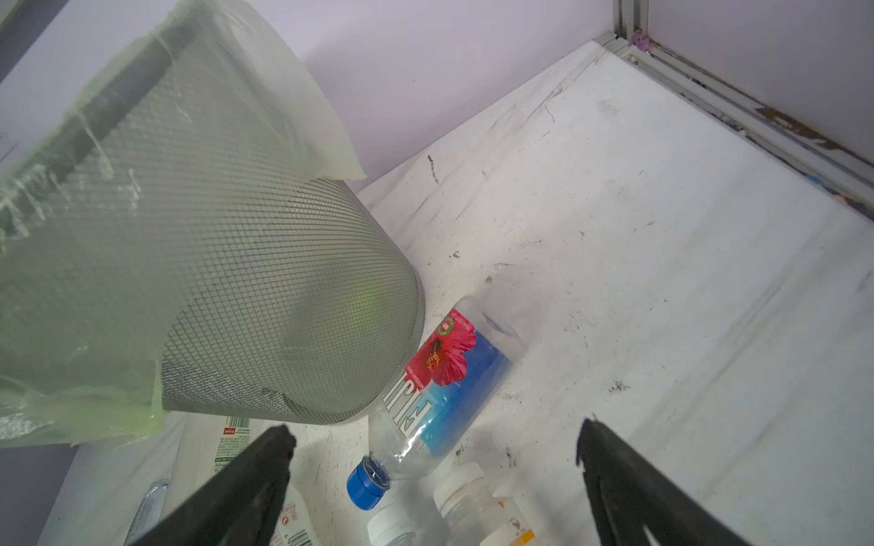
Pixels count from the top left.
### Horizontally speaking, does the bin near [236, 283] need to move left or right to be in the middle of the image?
Right

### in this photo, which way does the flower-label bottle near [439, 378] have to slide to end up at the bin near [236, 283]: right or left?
Left

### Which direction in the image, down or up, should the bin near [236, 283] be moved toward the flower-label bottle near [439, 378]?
Down

